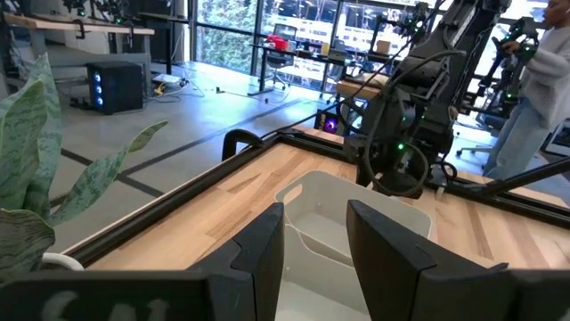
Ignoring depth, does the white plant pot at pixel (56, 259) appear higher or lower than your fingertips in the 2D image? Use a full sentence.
The white plant pot at pixel (56, 259) is lower in the 2D image.
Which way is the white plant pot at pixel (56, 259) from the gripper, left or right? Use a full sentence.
With the gripper as reference, the white plant pot at pixel (56, 259) sits to the left.
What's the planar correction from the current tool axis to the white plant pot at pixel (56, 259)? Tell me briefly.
You'd move 0.214m left and 0.109m down.
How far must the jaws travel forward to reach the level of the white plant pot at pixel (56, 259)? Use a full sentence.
Along the gripper's pointing direction, the white plant pot at pixel (56, 259) lies ahead of the fingertips by 0.110m.
